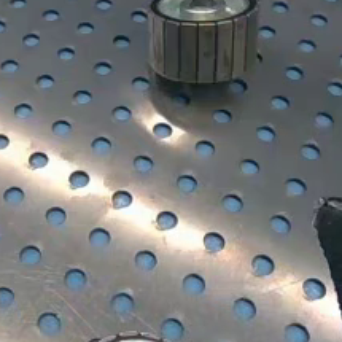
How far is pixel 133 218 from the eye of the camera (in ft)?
0.71

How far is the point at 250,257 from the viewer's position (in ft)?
0.71

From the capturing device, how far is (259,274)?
21.2 cm

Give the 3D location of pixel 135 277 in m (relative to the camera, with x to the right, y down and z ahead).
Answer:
(-0.012, 0.034, 0.204)

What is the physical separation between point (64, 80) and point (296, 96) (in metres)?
0.09

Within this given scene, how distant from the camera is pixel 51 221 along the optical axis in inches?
8.34

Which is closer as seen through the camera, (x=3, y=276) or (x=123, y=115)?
(x=3, y=276)

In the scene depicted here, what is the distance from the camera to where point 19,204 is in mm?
211

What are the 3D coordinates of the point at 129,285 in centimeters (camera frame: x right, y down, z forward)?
(-1.3, 3.6, 20.2)

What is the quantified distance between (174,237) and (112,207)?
0.02m

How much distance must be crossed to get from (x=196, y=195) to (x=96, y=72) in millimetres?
65

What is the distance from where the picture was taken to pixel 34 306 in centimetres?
19.3

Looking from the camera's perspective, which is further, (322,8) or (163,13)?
(322,8)

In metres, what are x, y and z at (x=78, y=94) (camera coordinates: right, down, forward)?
(-0.036, -0.030, 0.243)

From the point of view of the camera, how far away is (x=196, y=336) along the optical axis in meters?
0.20

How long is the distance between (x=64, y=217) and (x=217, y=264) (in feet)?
0.17

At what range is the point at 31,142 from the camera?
0.741 feet

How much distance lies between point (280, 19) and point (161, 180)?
9.8cm

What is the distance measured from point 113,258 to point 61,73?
0.265 feet

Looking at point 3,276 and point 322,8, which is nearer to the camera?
point 3,276

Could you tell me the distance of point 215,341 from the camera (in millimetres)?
196
